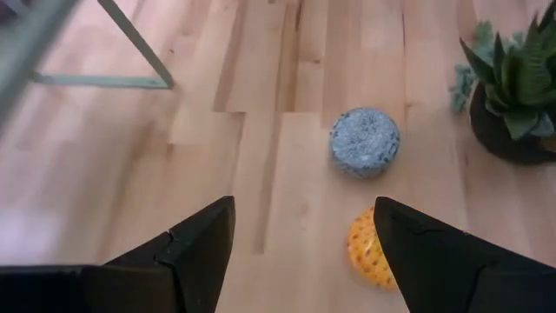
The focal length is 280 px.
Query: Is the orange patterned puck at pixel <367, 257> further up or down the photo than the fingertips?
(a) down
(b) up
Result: a
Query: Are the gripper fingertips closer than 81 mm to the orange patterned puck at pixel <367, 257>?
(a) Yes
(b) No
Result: b
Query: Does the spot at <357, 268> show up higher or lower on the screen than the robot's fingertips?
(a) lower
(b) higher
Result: a
